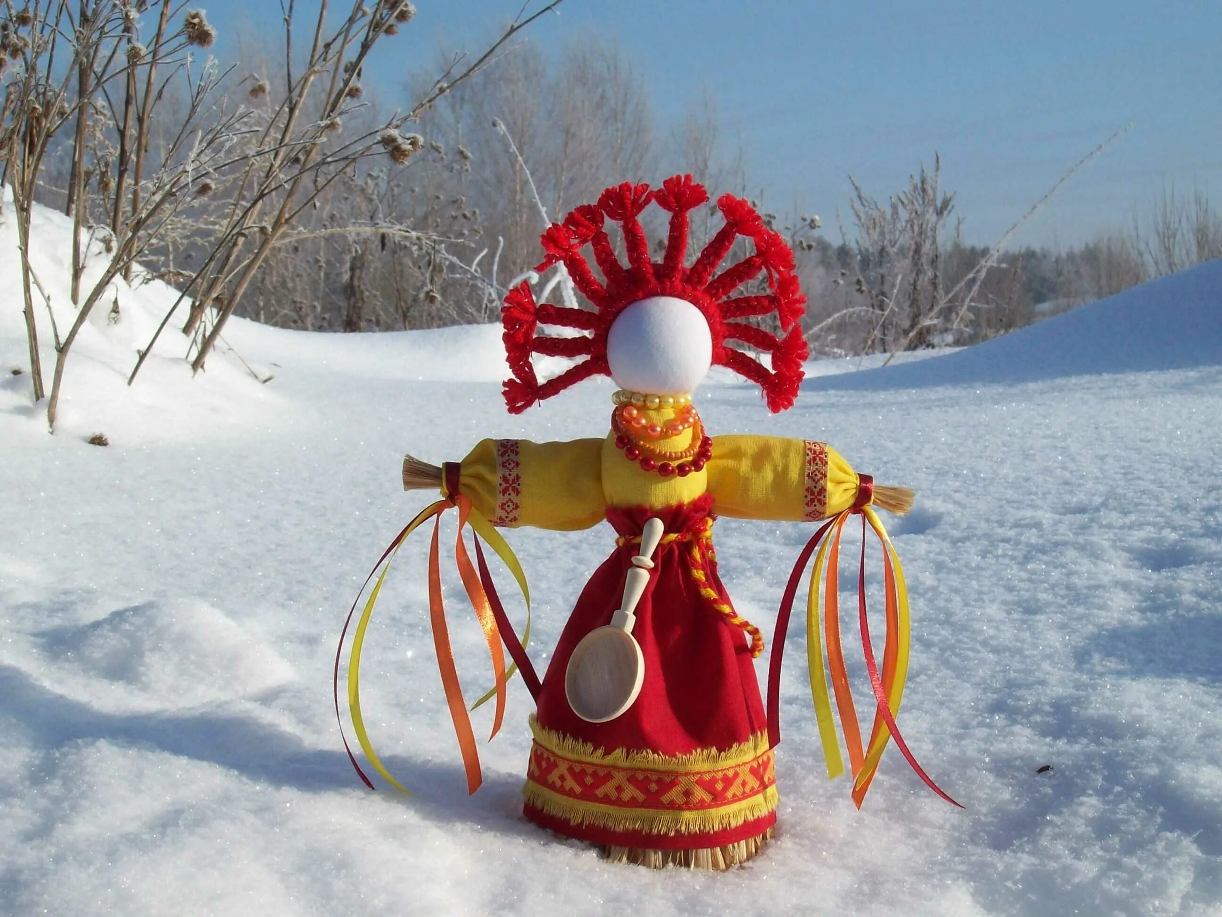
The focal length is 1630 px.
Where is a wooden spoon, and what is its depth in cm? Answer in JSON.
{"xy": [614, 648], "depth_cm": 58.1}
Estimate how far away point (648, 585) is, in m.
0.60
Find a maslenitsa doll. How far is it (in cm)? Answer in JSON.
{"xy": [659, 581], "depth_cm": 61.0}
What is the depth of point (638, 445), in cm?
60.3
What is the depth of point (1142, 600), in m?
0.74
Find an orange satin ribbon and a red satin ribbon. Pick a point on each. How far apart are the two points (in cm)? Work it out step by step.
Orange satin ribbon: at (449, 665), depth ≈ 62.4 cm
Red satin ribbon: at (879, 680), depth ≈ 61.5 cm
Offset across the image ≈ 16.4 cm
Depth offset = 62.4 - 61.5 = 0.9 cm
Straight-line distance = √(offset across the image² + depth offset²) = √(16.4² + 0.9²) = 16.4 cm
